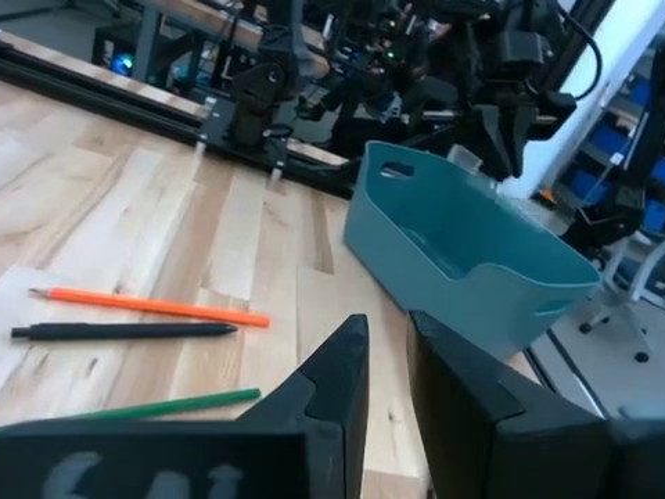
Q: Is the distance from the camera to the spot at pixel (593,359) greater than the distance to the spot at pixel (17,180)?
A: Yes
Q: So how far away from us is the spot at pixel (107,222) in this picture?
A: 417 mm
Q: What's the z-distance of the spot at pixel (426,331) from the camera?
A: 92 mm
